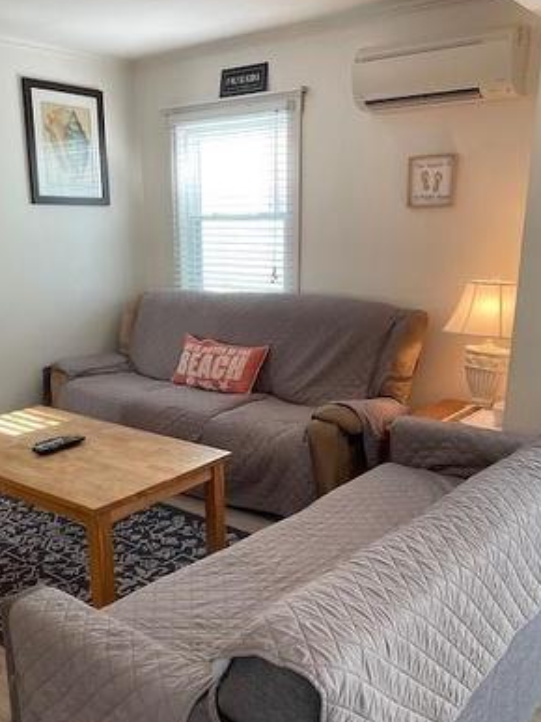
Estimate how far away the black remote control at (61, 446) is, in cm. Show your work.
Opposite edges: (32, 452), (83, 436)
Physical size across the view: about 20.9 cm
Size in the image = sqrt((83 - 32)^2 + (452 - 436)^2) = 53 px
Focal length: about 680 px
Depth = focal length * physical size / size in the image = 680 * 20.9 / 53 = 268.2 cm
